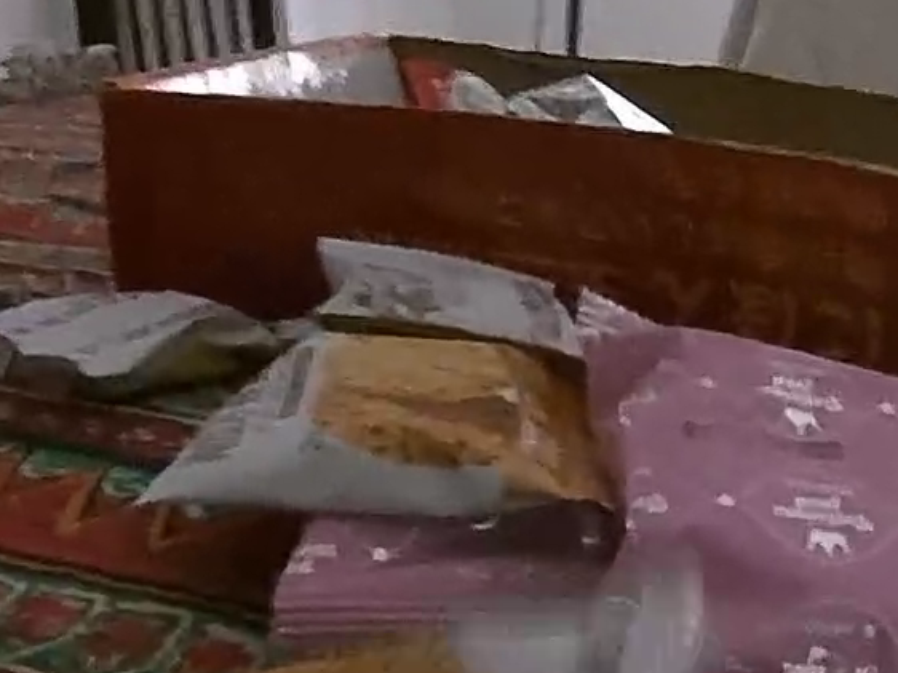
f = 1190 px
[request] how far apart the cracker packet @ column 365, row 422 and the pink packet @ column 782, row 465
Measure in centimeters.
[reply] 7.4 cm
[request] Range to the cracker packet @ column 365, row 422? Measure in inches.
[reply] 8.2 in
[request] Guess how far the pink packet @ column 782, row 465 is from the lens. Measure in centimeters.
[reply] 20.2 cm
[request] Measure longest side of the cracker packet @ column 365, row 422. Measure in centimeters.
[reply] 7.2 cm
